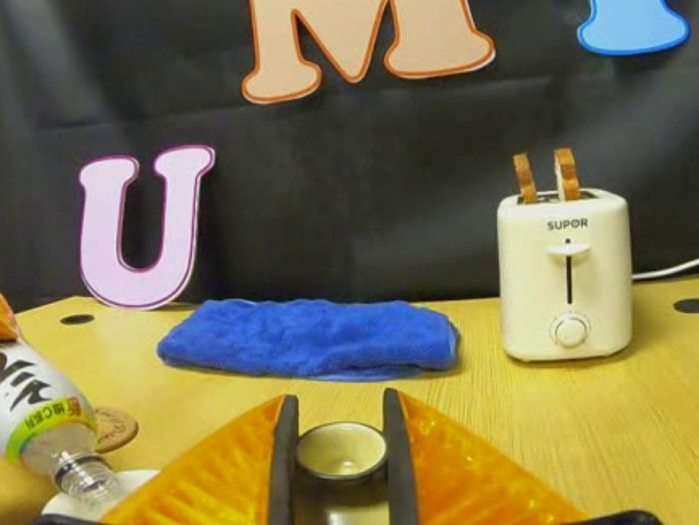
Between the surface at (159, 239) and the surface at (33, 319), how far is it?
Answer: about 11.4 inches
How far off is the folded blue cloth at (305, 335) from whoever took this picture?
Answer: about 22.7 inches
Where in the image can you see the cream toaster?
Answer: (564, 273)
